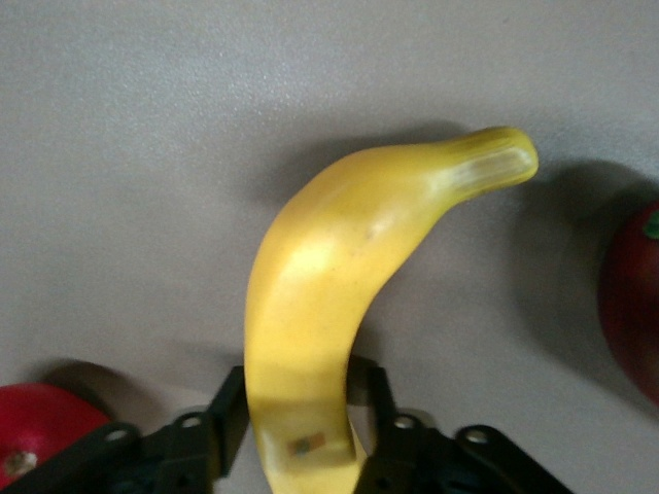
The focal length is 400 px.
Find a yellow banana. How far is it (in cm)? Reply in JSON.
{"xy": [340, 239], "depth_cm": 10.8}
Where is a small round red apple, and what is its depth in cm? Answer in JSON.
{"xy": [44, 419], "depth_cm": 13.2}
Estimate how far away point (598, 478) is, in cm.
16.4
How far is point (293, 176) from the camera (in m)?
0.137
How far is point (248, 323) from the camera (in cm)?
12.0
